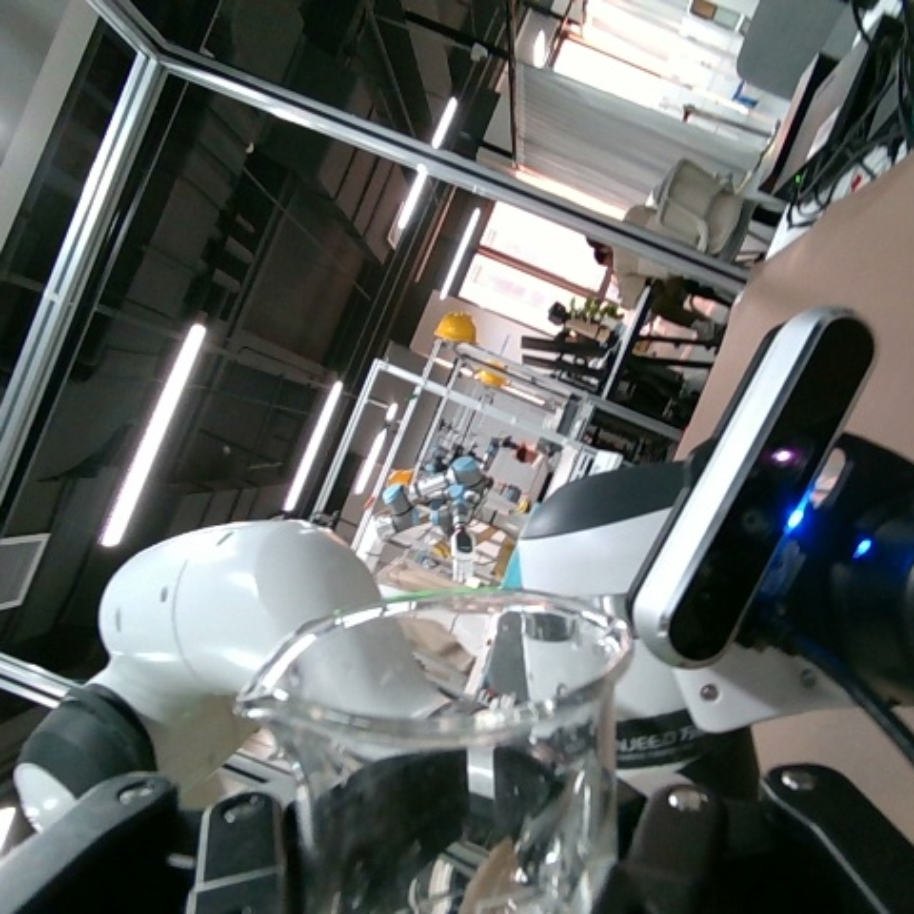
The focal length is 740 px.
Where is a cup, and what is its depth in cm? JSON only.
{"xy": [440, 722], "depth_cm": 9.5}
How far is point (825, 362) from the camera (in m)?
0.161
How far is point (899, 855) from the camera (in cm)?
8.8
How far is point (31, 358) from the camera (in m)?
1.303
